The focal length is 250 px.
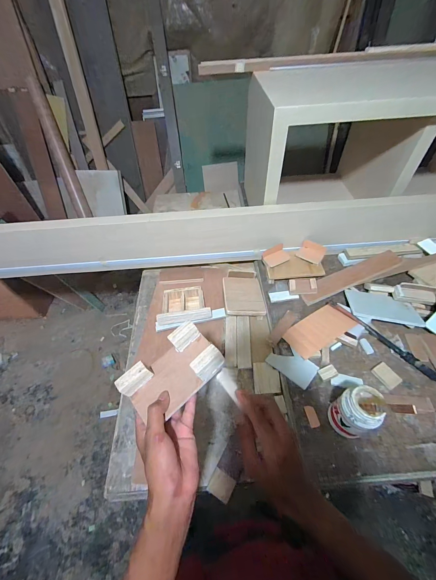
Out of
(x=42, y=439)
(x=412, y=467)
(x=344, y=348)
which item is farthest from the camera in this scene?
(x=42, y=439)

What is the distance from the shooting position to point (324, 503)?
1.053 feet

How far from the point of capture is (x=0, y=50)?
1.568m

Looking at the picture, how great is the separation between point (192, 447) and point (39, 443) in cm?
149.3

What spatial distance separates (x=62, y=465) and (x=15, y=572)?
14.67 inches

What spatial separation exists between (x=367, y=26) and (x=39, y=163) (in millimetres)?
2382

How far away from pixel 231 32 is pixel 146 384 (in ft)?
7.661

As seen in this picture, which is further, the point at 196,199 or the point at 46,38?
the point at 46,38

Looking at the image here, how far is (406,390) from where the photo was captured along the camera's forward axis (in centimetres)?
60.8

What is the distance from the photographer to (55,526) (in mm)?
1134

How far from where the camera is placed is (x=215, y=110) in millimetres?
1738

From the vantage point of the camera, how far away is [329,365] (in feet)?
2.088

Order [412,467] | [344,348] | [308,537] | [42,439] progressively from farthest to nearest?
[42,439], [344,348], [412,467], [308,537]

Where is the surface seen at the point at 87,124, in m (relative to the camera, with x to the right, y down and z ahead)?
(-0.906, -1.156, 1.753)

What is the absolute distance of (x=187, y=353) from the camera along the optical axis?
0.371 m

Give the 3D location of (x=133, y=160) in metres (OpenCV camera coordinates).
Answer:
(-0.665, -1.021, 1.987)

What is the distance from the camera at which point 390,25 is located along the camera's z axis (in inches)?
61.45

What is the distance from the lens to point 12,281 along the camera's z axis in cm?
155.0

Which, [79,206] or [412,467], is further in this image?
[79,206]

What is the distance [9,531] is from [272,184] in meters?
1.819

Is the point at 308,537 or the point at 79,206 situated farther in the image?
the point at 79,206

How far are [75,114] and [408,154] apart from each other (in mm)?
1996

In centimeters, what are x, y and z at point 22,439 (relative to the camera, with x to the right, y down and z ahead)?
(-104.9, 80.7, 135.5)
